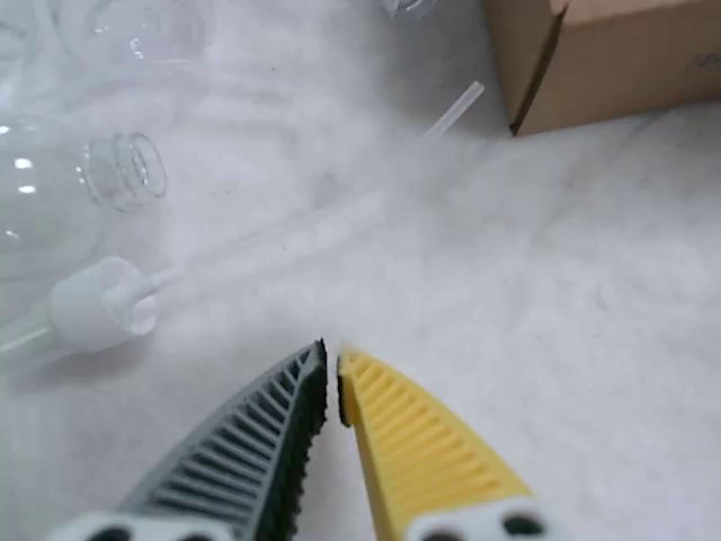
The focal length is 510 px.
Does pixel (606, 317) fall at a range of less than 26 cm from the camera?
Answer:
Yes
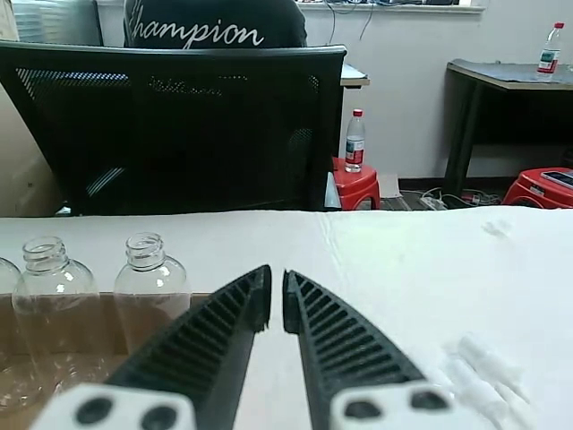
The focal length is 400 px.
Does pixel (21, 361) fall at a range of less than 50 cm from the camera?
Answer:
Yes
